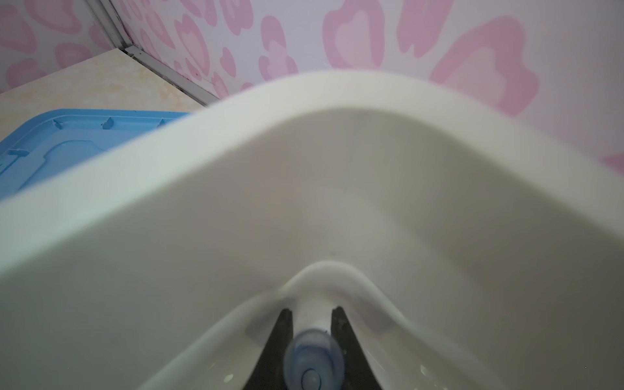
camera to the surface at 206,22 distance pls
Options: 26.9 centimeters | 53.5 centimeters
26.9 centimeters
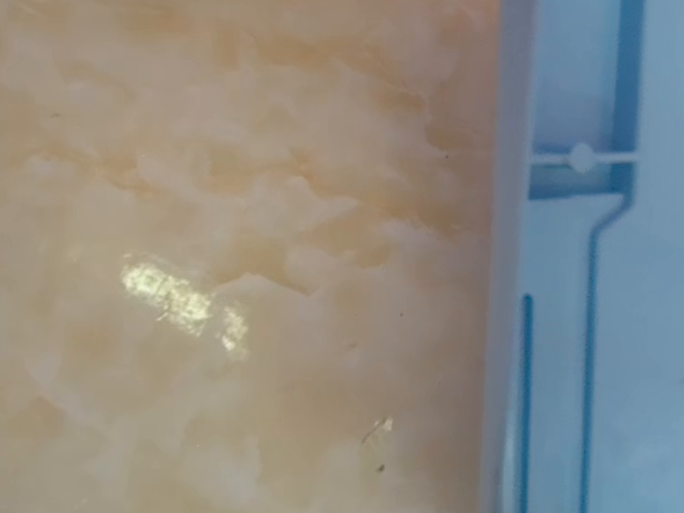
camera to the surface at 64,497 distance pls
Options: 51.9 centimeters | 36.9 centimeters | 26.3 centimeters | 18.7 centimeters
18.7 centimeters
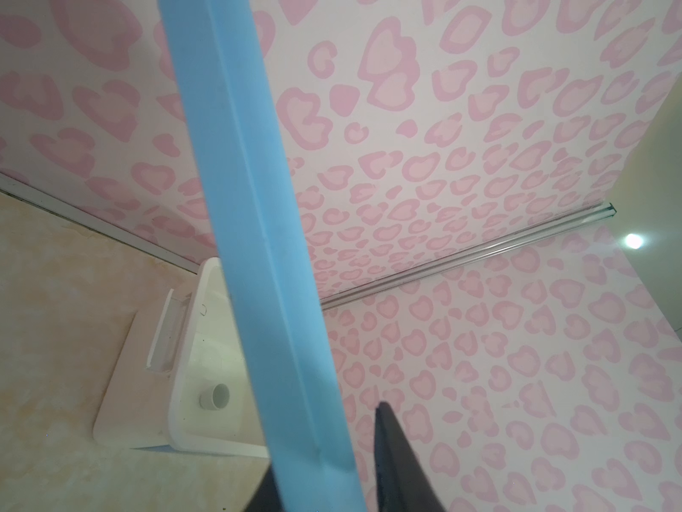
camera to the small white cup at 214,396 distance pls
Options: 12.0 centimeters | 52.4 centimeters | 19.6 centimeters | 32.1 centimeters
52.4 centimeters
